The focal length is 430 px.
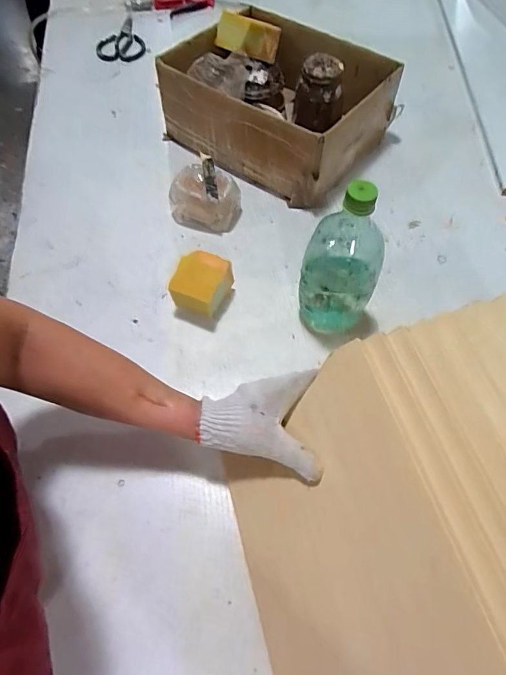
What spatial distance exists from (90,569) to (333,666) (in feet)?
0.79

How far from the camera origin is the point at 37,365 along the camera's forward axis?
1.251 feet

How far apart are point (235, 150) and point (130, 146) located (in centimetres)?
22.1

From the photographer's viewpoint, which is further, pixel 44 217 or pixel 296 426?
pixel 44 217

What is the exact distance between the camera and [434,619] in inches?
12.85

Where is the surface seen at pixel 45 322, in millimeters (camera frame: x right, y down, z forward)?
(-188, -13, 393)

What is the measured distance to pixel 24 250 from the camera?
630mm

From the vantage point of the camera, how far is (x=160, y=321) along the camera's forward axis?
0.58 metres

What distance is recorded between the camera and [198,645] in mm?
396

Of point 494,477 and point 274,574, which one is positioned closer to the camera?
point 494,477

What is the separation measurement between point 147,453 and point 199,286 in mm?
204

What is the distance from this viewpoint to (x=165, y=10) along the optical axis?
3.358 ft

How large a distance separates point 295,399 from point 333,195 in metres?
0.41

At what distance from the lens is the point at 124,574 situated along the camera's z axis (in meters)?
0.42

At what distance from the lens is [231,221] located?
26.02 inches

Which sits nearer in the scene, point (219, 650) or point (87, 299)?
point (219, 650)

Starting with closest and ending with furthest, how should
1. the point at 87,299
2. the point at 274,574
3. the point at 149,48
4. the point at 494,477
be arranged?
the point at 494,477 < the point at 274,574 < the point at 87,299 < the point at 149,48

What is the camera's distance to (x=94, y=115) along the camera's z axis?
0.83 m

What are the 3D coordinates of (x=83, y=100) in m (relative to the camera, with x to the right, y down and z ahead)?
(-0.337, -0.470, 0.863)

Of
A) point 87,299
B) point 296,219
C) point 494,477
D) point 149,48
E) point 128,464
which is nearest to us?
point 494,477

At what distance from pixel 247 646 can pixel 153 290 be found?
0.42 metres

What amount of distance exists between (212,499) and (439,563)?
0.736 feet

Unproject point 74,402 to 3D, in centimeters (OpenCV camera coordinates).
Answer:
(-16.6, 6.1, 40.5)
